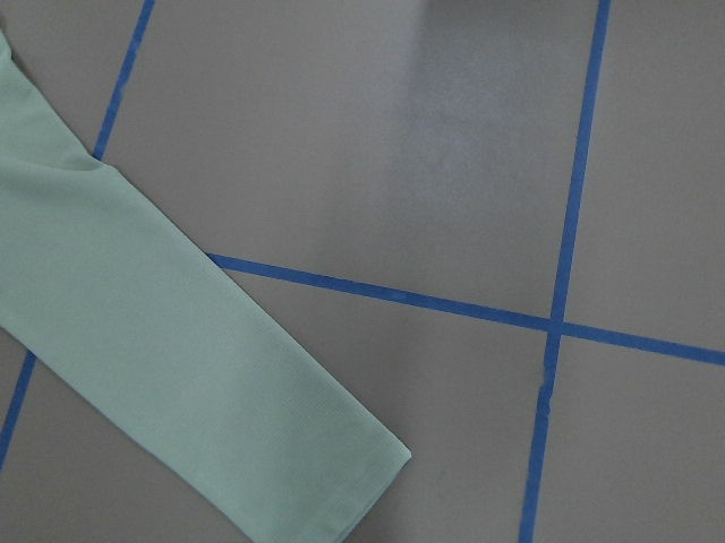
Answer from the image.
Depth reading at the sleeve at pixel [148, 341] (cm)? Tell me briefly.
41.8cm.
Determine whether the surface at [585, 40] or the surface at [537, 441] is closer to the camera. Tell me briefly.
the surface at [537, 441]
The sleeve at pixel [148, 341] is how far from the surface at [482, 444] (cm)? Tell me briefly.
I get 27.0cm.
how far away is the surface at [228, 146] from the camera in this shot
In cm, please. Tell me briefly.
Around 44.6cm.
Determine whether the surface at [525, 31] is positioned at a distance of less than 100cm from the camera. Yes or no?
Yes.
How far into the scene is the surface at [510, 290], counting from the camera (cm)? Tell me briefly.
It's roughly 40.4cm from the lens.
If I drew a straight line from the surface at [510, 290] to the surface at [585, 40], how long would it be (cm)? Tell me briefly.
Just about 22.5cm.
